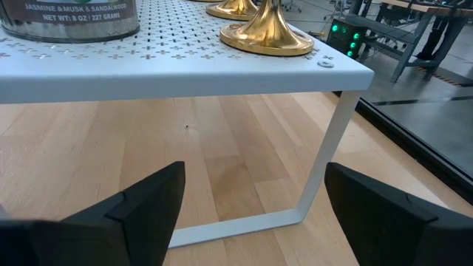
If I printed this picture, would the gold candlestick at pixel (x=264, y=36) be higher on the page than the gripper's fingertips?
yes

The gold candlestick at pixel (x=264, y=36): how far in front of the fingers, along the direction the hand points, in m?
0.064

